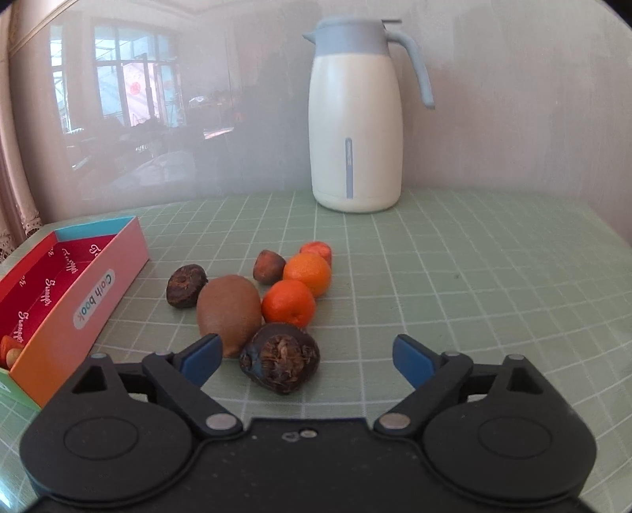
(1) Work out how far the dark wrinkled fruit is from the camera's viewpoint. Round it.
Solution: 6 inches
(2) Calculate the distance from the dark wrinkled fruit at (281, 357) to the kiwi at (229, 312). Round it.
Solution: 2 inches
(3) I'm wondering whether the dark wrinkled fruit is less wide than 0.96 inches.
Solution: No
